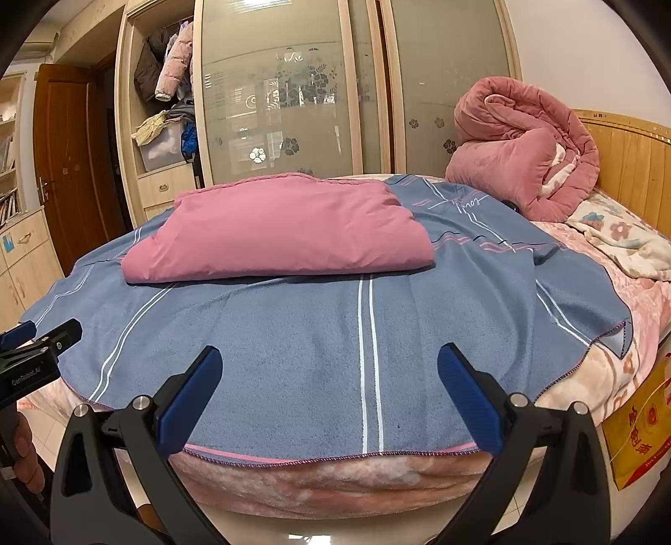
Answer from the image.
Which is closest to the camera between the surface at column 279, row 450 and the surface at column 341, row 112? The surface at column 279, row 450.
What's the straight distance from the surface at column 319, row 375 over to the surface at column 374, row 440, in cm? 7.6 centimetres.
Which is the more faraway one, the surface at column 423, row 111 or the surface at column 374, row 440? The surface at column 423, row 111.
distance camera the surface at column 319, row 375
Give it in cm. 21.6 centimetres.
